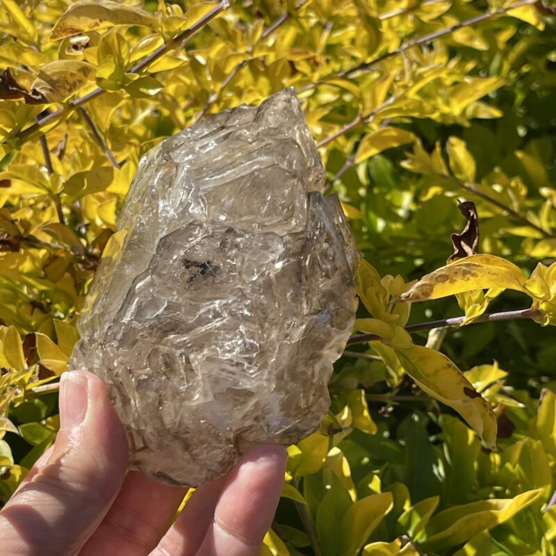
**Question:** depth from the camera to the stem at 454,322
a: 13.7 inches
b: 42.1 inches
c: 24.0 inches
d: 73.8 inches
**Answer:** a

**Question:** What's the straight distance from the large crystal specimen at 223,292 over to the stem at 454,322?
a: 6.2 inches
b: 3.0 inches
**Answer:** b

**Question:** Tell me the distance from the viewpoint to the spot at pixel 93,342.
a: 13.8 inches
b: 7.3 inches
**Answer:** a

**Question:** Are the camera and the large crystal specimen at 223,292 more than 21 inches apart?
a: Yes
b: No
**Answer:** b

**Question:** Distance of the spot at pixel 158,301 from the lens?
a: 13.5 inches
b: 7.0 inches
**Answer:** a

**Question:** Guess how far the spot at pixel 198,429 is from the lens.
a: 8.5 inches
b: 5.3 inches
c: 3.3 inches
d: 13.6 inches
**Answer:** d

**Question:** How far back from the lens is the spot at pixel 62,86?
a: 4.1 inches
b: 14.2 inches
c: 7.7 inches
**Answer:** b

